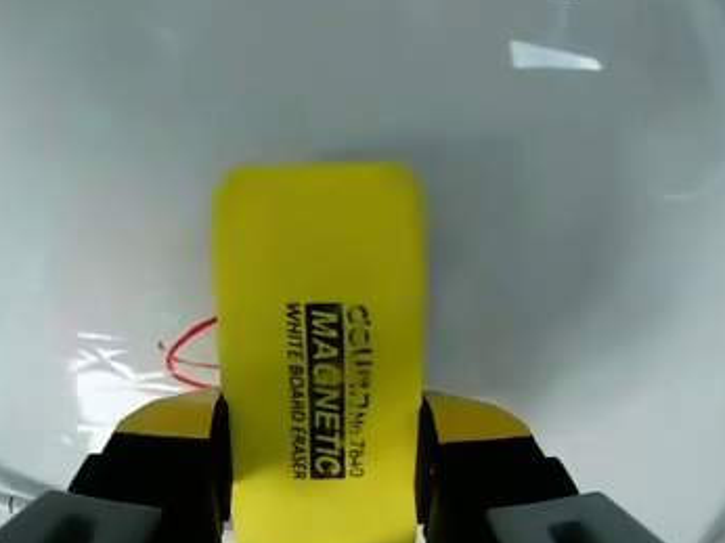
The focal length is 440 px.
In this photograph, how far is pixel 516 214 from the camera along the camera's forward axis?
13.1 centimetres

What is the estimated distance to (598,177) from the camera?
13.4 cm

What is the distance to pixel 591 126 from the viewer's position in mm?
133

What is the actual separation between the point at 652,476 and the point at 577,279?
0.103m

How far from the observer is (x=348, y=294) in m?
0.091

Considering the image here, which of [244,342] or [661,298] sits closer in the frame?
[244,342]

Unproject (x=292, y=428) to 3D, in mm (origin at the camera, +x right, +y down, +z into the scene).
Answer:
(-15, 35, 92)

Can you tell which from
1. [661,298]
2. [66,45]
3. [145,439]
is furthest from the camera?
[661,298]

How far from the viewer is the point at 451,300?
0.131 meters

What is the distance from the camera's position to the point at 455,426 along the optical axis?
0.088m

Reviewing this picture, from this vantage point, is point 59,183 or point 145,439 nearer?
point 145,439

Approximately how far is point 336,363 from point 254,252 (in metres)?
0.029

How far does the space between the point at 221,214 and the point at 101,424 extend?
0.300ft

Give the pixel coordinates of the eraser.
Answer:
(317, 361)

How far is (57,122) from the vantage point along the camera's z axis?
115 mm

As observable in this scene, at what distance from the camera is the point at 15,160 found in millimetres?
114

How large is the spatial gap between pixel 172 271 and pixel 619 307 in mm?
147

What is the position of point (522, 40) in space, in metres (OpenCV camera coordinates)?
(0.057, -0.076, 0.129)
